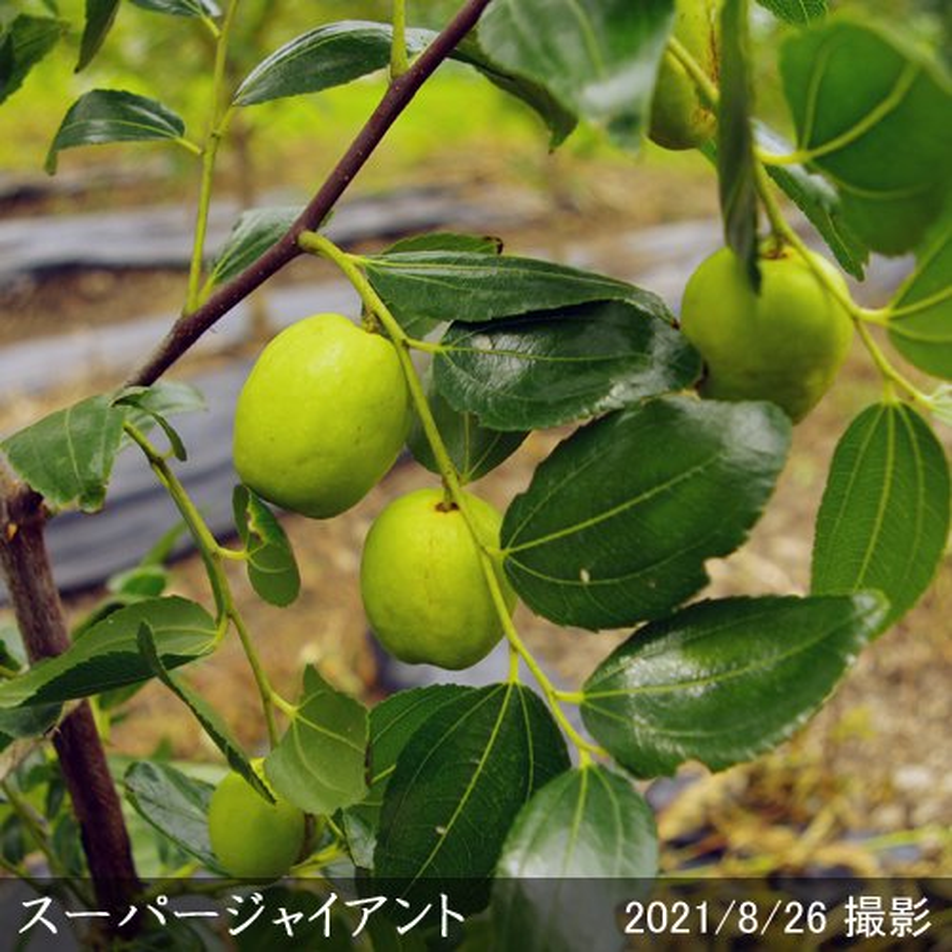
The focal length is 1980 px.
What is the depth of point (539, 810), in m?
0.383
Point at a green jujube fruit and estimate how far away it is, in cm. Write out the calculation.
Location: (320, 416)
Edges: (284, 507), (357, 326)
Apparent size = sqrt((357 - 284)^2 + (507 - 326)^2) = 195 px
Actual size: about 4.1 cm
Depth = focal length * actual size / apparent size = 1980 * 4.1 / 195 = 41.6 cm
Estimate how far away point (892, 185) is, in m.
0.359
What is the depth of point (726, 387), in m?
0.401
